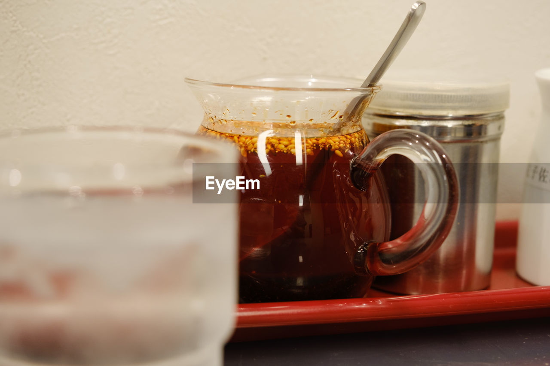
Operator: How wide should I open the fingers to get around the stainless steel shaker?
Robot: About 2.1 inches, judging by the image.
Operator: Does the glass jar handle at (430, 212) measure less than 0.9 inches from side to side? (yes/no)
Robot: No
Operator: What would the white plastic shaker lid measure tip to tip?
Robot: 2.4 inches.
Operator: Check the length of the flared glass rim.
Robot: That's around 3.1 inches.
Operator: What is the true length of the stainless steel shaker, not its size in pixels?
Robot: 3.9 inches end to end.
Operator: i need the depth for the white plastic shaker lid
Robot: Roughly 14.7 inches.
